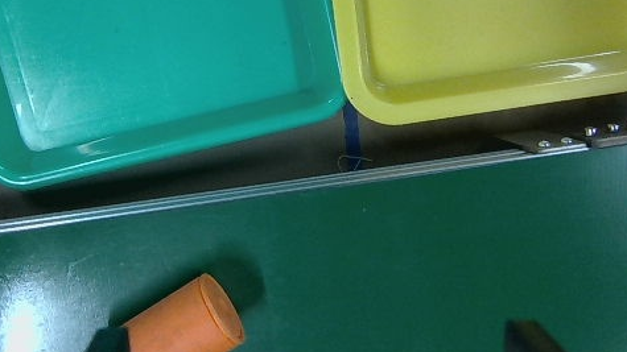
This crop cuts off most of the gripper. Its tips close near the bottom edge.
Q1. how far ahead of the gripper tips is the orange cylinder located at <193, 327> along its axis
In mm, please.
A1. approx. 185 mm

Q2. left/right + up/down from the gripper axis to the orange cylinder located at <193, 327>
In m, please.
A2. left: 0.056 m, down: 0.080 m

